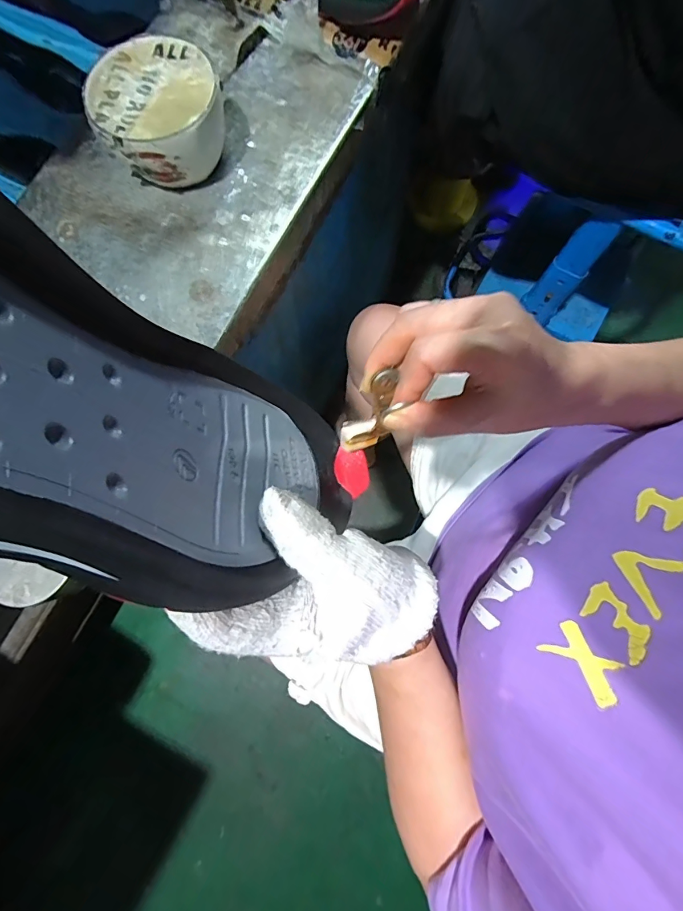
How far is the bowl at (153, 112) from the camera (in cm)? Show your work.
Edges: (157, 35), (158, 187)
True size ~ 13.1 cm
Size in the image = sqrt((158 - 157)**2 + (187 - 35)**2) = 152 px
Focal length ~ 430 px
Distance from the camera = focal length * true size / size in the image = 430 * 13.1 / 152 = 37.1 cm
